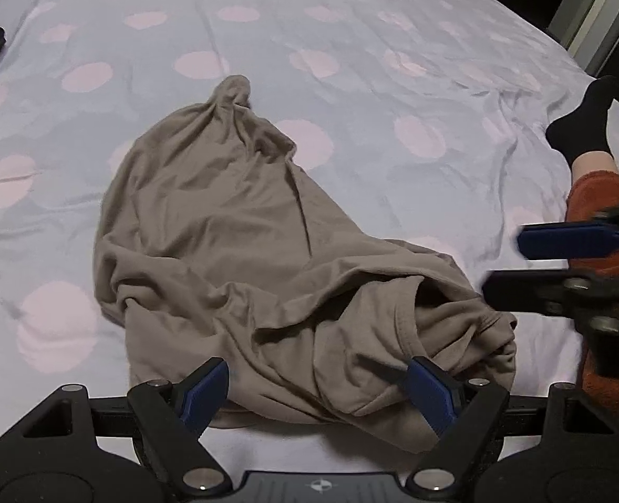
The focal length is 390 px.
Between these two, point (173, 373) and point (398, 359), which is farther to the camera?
point (173, 373)

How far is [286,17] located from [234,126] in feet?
1.085

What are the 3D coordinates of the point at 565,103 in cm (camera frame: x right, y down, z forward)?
(51.0, -30.6, 62.4)

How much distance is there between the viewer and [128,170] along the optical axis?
307mm

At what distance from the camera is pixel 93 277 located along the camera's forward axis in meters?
0.260

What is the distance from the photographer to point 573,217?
0.385 meters

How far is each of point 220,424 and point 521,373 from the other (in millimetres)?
243

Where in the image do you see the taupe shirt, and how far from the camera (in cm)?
(234, 256), 29.1 cm

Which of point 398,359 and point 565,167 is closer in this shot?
point 398,359

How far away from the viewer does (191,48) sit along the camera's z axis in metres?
0.467

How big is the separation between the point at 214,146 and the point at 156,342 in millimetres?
212

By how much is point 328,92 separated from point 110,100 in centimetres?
26.0

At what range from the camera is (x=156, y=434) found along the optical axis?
0.072m

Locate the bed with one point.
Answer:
[369,25]

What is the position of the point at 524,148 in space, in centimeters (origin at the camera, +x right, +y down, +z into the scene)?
(30.0, -14.8, 47.9)

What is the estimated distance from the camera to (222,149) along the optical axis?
360mm

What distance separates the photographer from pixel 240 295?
249 mm

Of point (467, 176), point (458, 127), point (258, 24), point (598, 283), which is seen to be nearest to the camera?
point (598, 283)

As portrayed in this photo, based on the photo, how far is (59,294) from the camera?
10.06 inches
